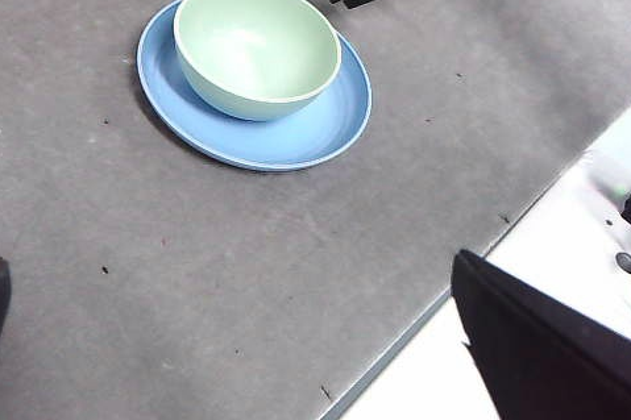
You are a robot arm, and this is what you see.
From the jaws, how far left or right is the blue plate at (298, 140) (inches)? Right by 2.0 in
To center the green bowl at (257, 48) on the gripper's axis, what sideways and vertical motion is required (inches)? Right by 0.8 in / down by 1.9 in
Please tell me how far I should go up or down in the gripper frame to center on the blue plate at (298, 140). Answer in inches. Down by 4.2 in
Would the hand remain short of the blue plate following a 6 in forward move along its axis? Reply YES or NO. YES
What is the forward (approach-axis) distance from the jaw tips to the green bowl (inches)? 16.4 in
